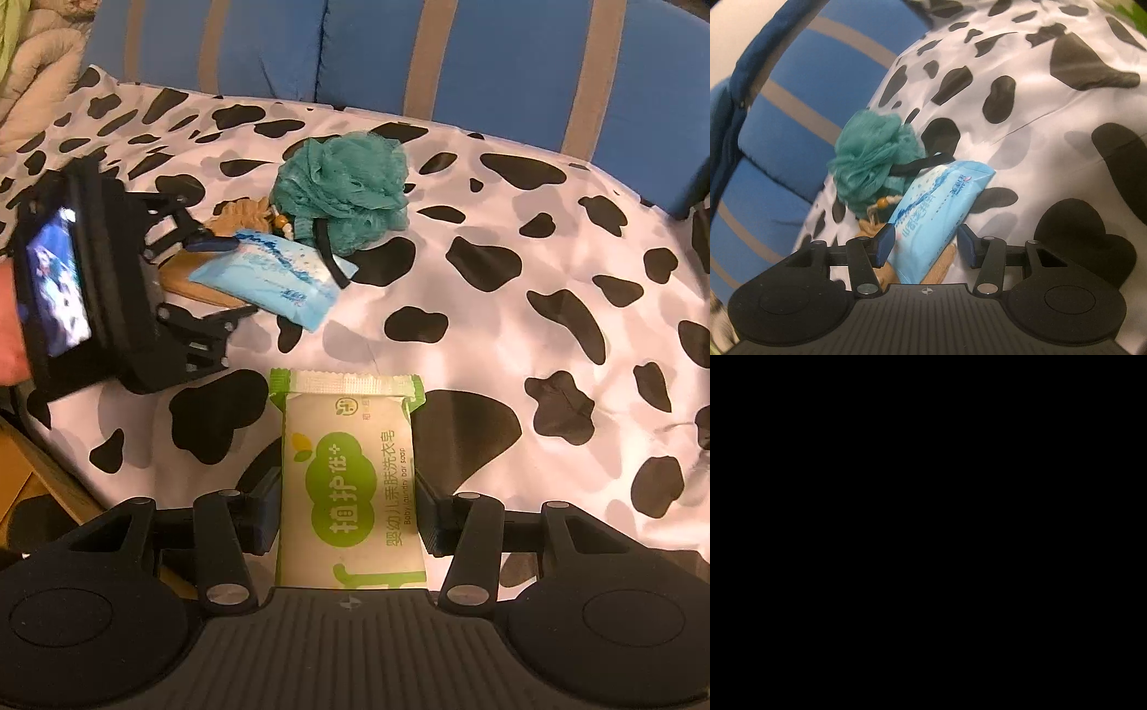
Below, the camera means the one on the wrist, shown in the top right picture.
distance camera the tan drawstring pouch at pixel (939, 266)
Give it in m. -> 0.151m
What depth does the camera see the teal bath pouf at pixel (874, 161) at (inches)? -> 7.6in
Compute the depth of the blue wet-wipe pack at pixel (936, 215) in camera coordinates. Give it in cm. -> 15.3cm
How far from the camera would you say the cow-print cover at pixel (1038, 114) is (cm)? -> 14.4cm
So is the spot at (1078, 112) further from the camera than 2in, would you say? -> yes
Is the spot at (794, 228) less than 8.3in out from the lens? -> no
